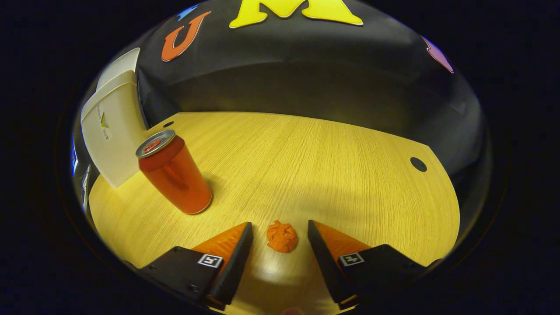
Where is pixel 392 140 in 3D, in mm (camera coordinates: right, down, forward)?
(311, -69, 295)

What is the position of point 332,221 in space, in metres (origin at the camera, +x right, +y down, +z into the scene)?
(0.063, 0.083, 0.150)

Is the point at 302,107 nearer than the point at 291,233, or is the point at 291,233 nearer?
the point at 291,233

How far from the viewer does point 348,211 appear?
15.9 cm

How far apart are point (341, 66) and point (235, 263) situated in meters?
0.404

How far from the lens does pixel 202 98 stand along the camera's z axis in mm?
407

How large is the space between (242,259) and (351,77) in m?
0.405

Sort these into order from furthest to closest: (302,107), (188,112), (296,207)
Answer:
(188,112)
(302,107)
(296,207)

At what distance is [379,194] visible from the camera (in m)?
0.173

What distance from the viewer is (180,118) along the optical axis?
453mm

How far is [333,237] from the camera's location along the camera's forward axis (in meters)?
0.103

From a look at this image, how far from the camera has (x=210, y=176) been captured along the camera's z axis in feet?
0.696

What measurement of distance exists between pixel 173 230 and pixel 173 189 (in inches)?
3.29

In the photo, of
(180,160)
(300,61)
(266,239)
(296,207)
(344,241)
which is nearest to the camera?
(344,241)

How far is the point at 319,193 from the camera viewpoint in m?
0.185

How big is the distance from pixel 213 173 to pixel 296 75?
0.311 m

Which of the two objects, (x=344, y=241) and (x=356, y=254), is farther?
(x=344, y=241)

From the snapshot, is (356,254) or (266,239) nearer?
(356,254)

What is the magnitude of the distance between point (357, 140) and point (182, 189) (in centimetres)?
34.4

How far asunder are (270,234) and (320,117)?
352 mm

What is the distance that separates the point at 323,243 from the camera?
0.094 metres

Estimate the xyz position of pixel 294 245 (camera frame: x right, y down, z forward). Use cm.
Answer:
(1.5, 10.1, 12.5)

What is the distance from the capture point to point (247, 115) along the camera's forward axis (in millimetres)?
399
